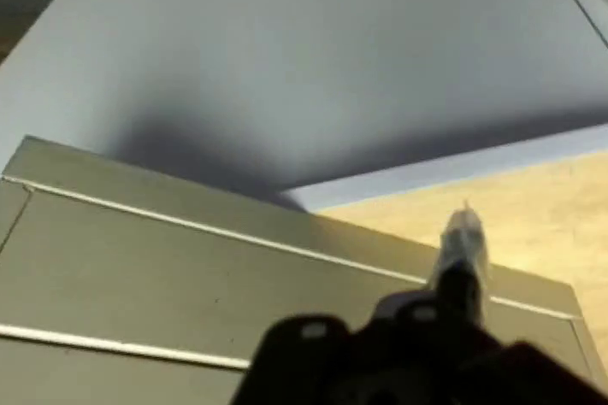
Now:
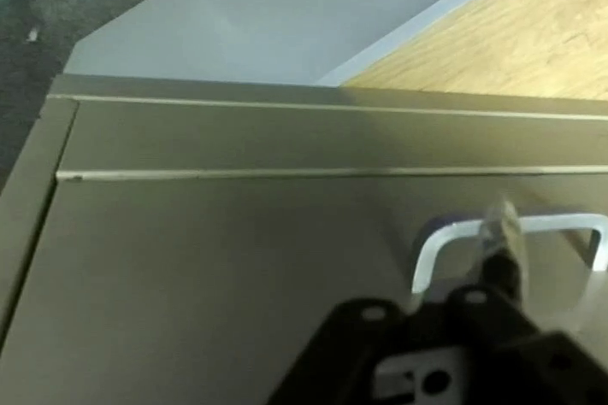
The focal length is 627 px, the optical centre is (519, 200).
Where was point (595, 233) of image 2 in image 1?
out of view
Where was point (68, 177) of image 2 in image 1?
out of view
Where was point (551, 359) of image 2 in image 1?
on the gripper
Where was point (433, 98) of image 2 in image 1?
[400, 251]
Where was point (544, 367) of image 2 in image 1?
on the gripper
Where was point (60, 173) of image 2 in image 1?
out of view
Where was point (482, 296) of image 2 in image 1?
on the gripper
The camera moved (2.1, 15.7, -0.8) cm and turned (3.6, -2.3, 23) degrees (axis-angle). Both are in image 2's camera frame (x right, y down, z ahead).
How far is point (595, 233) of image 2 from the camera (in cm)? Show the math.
Same point in image 1: out of view, so can't triangulate
Depth: about 27.5 cm
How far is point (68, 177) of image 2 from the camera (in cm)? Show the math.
Same point in image 1: out of view, so can't triangulate
Depth: about 26.3 cm
